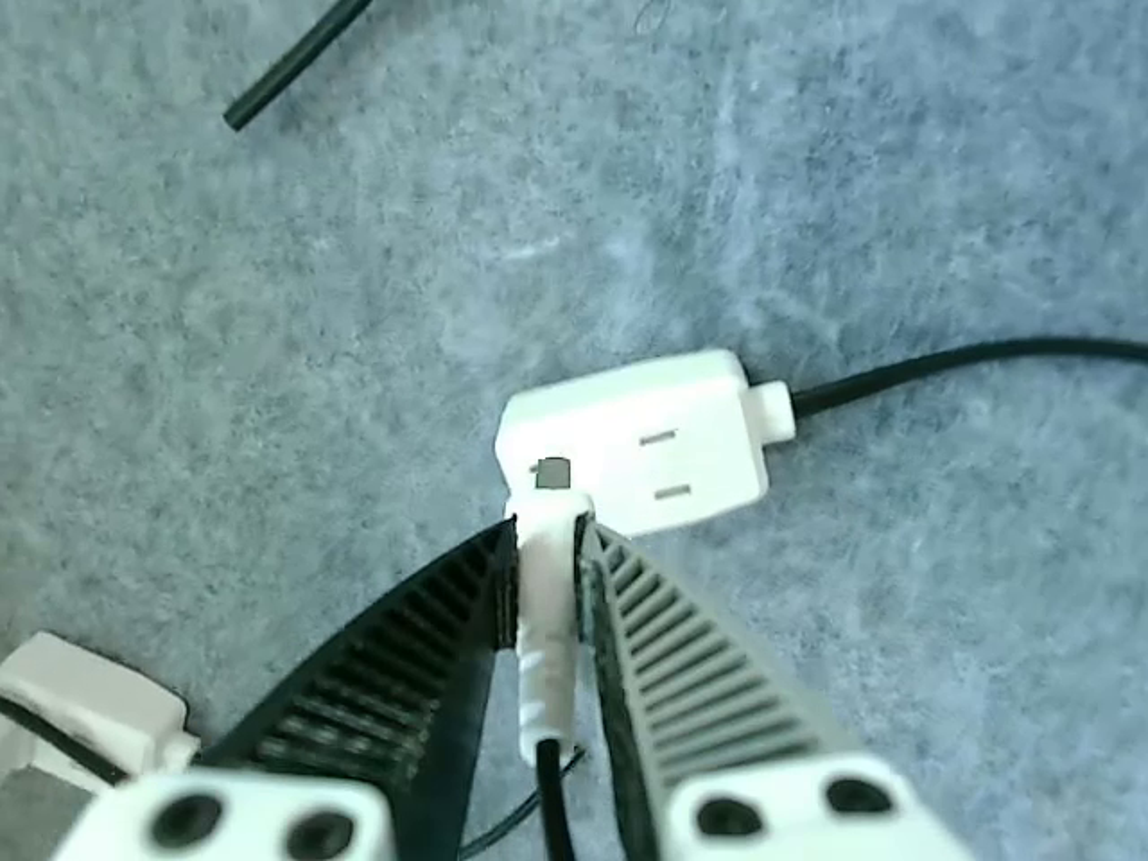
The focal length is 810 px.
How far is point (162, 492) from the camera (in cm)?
21.0
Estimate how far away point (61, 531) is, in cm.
22.2
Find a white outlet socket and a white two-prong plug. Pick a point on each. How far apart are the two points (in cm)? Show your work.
White outlet socket: pixel (632, 447), depth ≈ 15.4 cm
White two-prong plug: pixel (546, 628), depth ≈ 13.1 cm
Difference in the image plane ≈ 3.3 cm
Depth difference = 15.4 − 13.1 = 2.3 cm
Distance = √(difference in the image plane² + depth difference²) = √(3.3² + 2.3²) = 4.0 cm
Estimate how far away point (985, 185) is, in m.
0.147
